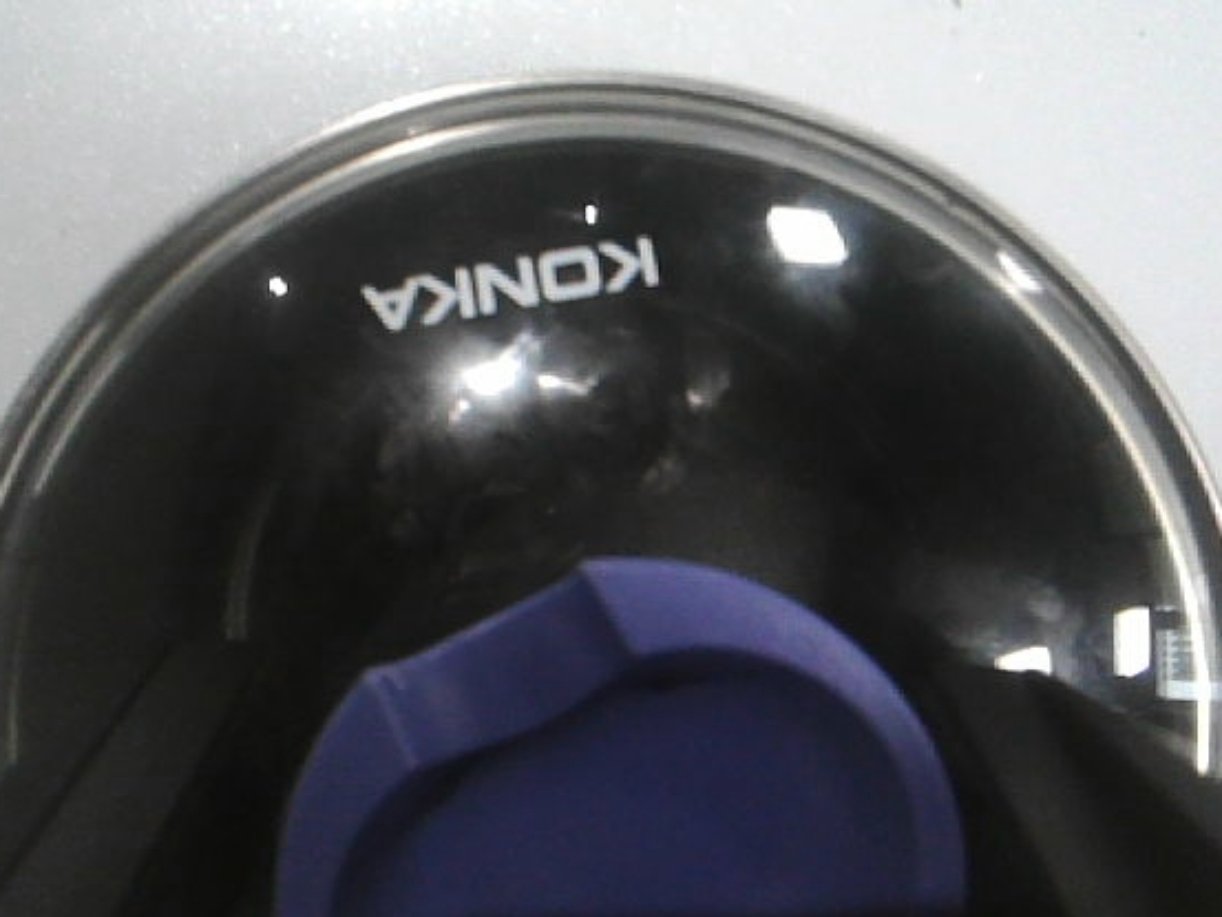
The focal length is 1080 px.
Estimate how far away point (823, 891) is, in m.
0.097
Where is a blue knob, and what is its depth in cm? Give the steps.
Position in the image: (615, 831)
Edge pixels: (288, 809), (957, 809)
Size in pixels = 957 - 288 = 669 px
Real size ≈ 5.8 cm
Distance from the camera = focal length · real size / size in pixels = 1080 · 5.8 / 669 = 9.4 cm
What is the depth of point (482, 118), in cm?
13.9
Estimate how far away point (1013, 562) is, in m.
0.142
